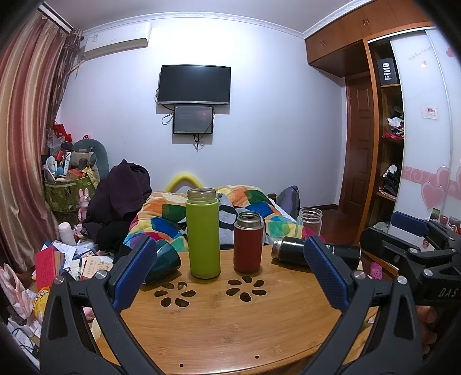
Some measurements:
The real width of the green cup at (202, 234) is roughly 6.0 centimetres.
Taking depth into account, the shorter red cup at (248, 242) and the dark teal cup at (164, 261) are 17.0 centimetres apart.
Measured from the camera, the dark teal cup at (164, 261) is 30.4 centimetres away.
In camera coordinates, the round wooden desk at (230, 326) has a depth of 20.8 centimetres.
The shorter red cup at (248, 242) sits 33.5 centimetres from the camera.
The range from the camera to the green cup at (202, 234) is 31.1 centimetres.
